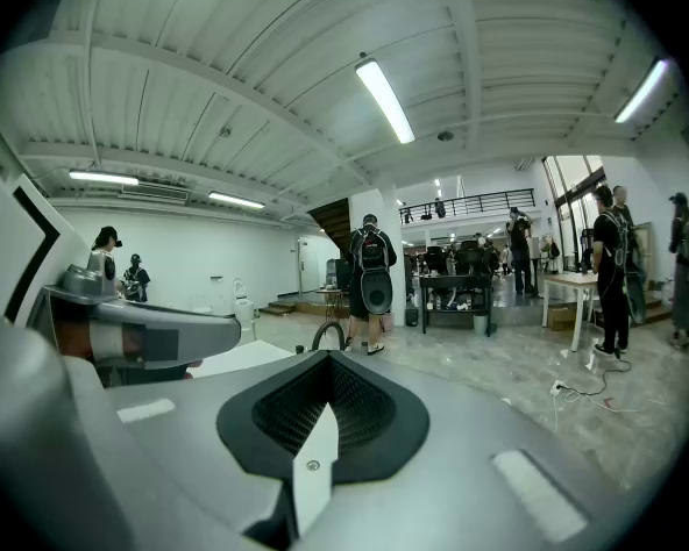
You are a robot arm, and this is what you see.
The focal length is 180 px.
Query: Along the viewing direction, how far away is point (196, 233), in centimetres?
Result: about 326.5 centimetres
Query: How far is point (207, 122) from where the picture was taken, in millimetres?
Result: about 1288 millimetres
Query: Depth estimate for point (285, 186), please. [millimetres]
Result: about 3365 millimetres
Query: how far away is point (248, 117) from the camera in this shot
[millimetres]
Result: about 1439 millimetres
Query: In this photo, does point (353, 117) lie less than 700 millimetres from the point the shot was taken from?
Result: no
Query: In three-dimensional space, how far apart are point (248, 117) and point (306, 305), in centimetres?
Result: about 386.2 centimetres
